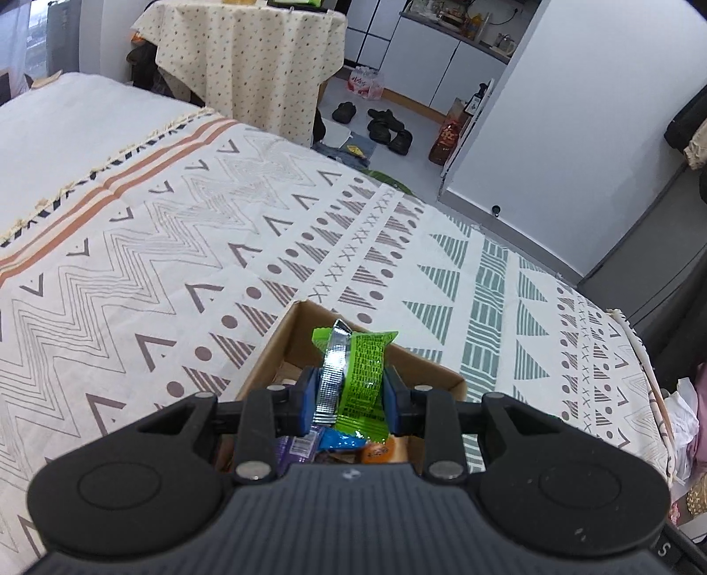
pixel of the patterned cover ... (177, 247)
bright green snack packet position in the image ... (365, 372)
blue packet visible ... true
